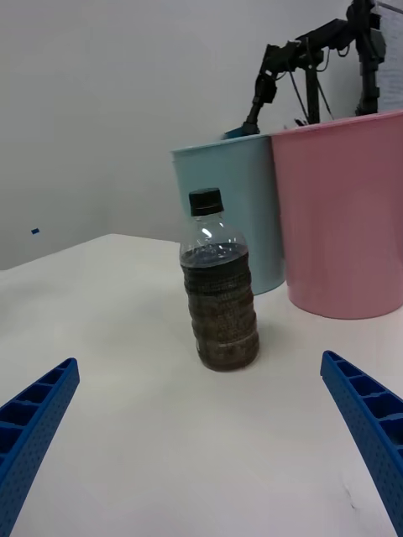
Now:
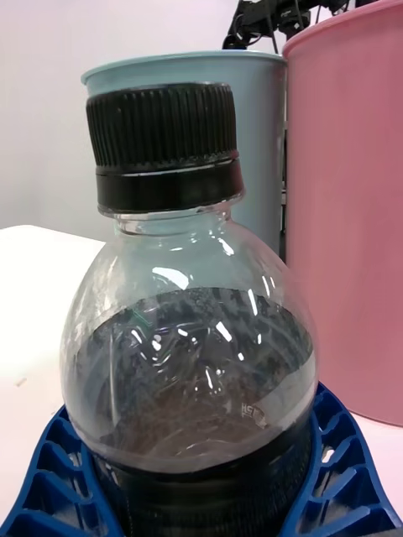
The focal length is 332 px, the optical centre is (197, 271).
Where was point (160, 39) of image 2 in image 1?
[205, 66]
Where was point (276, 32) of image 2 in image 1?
[297, 69]
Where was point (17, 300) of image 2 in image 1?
[126, 278]
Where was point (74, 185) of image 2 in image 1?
[139, 199]
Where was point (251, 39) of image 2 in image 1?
[278, 74]
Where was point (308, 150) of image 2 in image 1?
[281, 183]
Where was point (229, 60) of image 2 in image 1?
[242, 142]
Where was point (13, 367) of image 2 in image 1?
[136, 307]
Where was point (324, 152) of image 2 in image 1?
[286, 185]
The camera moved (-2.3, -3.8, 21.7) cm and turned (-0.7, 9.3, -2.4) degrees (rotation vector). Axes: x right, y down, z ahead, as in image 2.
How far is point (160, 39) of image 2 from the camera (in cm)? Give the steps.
In image 1: (205, 66)
Lens distortion: too large to triangulate
Depth ~ 162.4 cm
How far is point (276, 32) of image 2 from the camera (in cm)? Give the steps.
In image 1: (297, 69)
Lens distortion: too large to triangulate
Depth ~ 71.8 cm
